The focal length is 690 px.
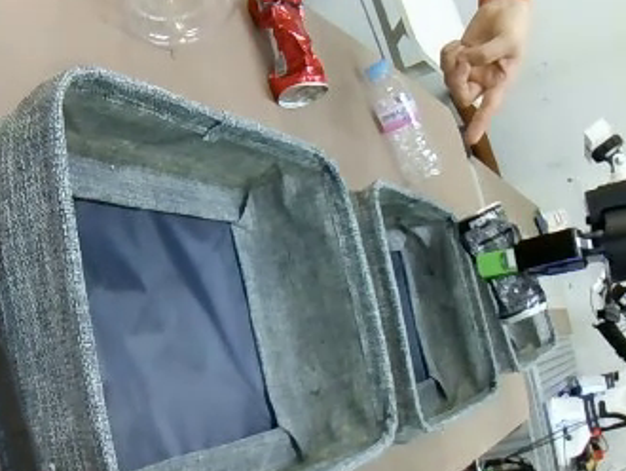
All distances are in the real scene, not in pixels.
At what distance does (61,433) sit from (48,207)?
0.310 ft

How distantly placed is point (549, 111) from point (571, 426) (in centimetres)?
244.8

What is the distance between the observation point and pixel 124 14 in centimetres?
50.1

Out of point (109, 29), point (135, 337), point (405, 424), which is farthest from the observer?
point (405, 424)

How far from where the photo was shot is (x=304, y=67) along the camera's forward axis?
2.149 feet

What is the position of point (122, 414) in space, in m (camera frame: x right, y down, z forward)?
(-0.106, 0.100, 0.366)

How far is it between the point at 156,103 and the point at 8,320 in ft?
0.449

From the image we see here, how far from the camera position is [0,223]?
285 mm

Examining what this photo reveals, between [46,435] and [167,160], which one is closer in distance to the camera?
[46,435]

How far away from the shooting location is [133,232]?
0.421 m

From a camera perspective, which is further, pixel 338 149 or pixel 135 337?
pixel 338 149

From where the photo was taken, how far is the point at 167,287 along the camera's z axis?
1.426ft

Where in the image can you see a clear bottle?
(395, 118)

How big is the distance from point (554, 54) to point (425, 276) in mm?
3677

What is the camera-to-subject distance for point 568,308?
131.98 inches

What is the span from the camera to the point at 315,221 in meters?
0.524

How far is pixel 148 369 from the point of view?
0.398 metres

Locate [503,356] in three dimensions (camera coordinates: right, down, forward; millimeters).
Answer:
(252, 152, 867)
